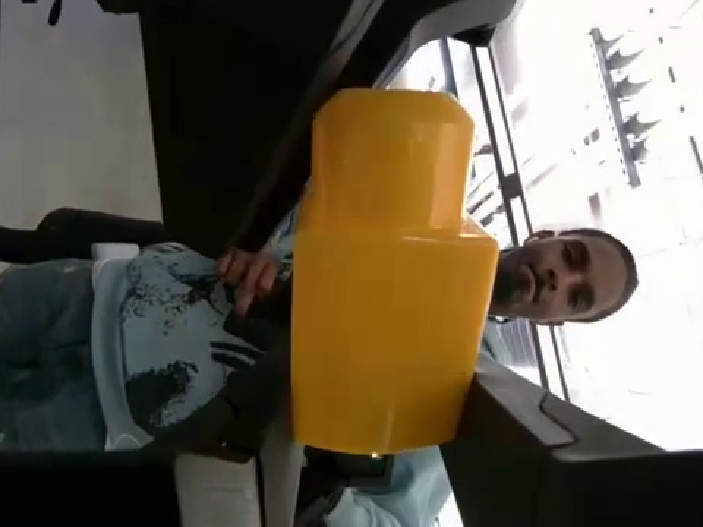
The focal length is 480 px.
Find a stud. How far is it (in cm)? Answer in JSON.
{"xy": [372, 401], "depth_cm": 7.8}
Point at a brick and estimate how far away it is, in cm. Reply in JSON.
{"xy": [384, 264], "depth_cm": 7.3}
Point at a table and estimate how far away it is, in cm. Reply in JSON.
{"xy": [223, 125], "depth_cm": 7.2}
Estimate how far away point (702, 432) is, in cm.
200.6
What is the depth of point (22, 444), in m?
0.683
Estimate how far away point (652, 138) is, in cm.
226.7
